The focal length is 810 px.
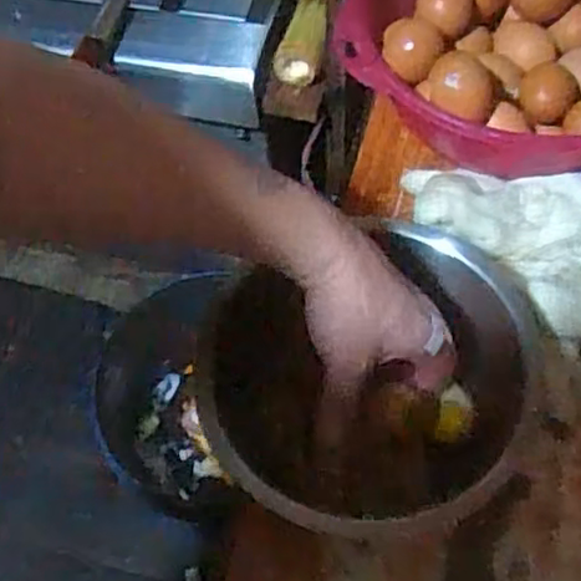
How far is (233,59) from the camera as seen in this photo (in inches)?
28.75

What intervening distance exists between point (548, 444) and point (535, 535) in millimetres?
58

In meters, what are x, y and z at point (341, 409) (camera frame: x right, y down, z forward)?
(0.033, 0.076, 0.519)

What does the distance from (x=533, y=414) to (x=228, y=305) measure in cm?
21.0

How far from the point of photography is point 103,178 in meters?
0.392

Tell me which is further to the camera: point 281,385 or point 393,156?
point 393,156

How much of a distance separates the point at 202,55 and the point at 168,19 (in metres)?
0.069

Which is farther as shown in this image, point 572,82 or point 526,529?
point 572,82

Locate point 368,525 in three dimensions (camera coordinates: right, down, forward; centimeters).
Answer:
(4.2, 12.7, 43.9)

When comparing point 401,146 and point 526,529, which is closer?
point 526,529

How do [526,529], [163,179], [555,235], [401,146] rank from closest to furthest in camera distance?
[163,179]
[526,529]
[555,235]
[401,146]

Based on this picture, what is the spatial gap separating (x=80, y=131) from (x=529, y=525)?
0.362 meters

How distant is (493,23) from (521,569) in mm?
406

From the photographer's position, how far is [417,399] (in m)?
0.520

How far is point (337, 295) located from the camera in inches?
17.54

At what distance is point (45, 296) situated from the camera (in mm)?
432

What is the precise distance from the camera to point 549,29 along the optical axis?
24.84 inches

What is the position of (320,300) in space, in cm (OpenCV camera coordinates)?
(1.7, 0.5, 44.9)

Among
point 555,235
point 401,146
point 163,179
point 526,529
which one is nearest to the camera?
point 163,179

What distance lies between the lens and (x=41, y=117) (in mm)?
367

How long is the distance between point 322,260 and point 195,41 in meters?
0.391

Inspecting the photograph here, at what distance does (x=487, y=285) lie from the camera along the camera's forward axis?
522 mm

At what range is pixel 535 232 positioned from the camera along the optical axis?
1.941ft
